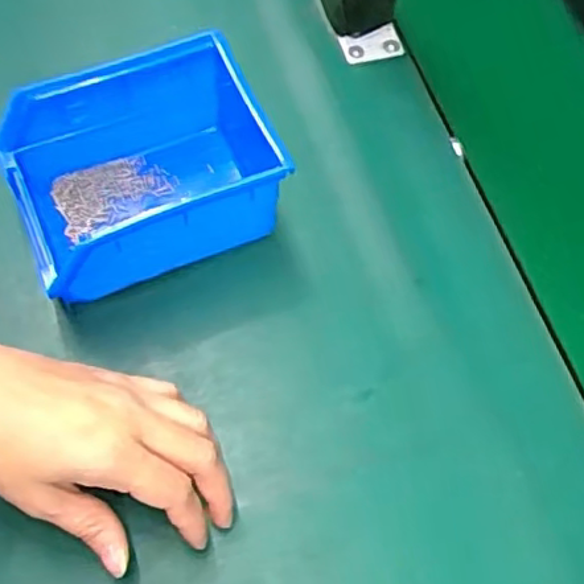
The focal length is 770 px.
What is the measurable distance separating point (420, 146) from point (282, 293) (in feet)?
0.461

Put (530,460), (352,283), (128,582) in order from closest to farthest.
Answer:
(128,582)
(530,460)
(352,283)

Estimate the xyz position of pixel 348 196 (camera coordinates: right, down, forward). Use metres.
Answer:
(0.035, -0.060, 0.488)

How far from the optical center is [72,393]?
0.339m

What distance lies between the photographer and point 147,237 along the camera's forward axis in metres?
0.396

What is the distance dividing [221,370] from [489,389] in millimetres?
148

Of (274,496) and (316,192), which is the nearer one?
(274,496)

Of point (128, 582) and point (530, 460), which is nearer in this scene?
point (128, 582)

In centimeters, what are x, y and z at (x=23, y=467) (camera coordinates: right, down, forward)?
(-11.3, 7.3, 32.5)

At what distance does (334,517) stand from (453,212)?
0.203 m

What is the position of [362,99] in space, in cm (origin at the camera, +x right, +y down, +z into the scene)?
(4.7, -12.9, 51.9)

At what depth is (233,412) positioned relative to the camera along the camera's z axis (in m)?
0.411

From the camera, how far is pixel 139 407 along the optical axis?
1.144 feet

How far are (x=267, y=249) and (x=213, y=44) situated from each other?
12.0cm

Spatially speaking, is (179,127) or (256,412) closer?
(256,412)

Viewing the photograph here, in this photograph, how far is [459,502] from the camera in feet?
1.279

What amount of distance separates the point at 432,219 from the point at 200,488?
221 millimetres

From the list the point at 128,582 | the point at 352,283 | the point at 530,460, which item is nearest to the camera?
the point at 128,582

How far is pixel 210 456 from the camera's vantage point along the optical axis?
35.8 centimetres

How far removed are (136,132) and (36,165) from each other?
6.1 centimetres

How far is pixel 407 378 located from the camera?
423 millimetres

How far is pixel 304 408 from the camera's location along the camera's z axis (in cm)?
41.5

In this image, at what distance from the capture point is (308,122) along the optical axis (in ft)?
1.668
